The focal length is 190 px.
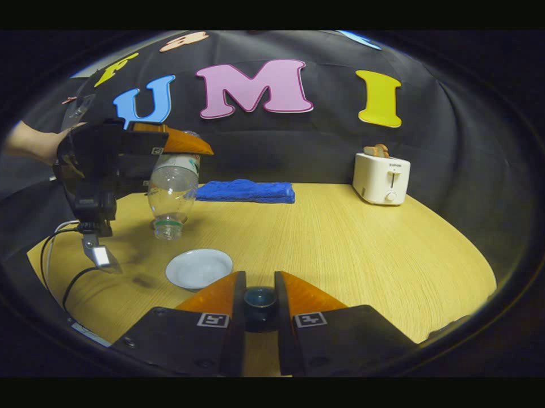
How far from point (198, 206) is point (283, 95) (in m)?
0.516

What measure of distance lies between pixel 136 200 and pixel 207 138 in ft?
1.321

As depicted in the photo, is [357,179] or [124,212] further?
[357,179]

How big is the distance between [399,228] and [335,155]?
15.65 inches

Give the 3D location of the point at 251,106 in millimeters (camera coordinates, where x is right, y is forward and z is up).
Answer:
(-67, 545, 385)

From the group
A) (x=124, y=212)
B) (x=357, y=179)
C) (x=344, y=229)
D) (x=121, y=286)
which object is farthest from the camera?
(x=357, y=179)

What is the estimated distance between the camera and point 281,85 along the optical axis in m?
0.512

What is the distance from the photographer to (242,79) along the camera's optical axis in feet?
1.650

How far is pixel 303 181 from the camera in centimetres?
71.2

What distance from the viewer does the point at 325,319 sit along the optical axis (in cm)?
6.6

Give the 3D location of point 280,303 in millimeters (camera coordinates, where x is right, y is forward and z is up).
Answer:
(6, 90, -65)

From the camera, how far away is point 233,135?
60.4 centimetres

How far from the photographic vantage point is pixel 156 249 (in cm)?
29.8

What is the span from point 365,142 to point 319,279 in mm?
608

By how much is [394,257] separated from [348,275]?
114mm

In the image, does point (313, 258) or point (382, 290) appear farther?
point (313, 258)

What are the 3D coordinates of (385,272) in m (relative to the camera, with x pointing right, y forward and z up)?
(0.186, 0.235, -0.123)

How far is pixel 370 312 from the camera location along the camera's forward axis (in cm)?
6.5

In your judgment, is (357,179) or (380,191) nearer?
(380,191)

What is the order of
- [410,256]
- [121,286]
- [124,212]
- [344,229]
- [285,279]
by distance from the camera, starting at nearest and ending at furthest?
1. [285,279]
2. [121,286]
3. [410,256]
4. [344,229]
5. [124,212]

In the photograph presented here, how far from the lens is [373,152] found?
49.9 centimetres

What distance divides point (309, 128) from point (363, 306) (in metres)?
0.638

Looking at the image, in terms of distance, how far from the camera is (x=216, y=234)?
1.212 feet
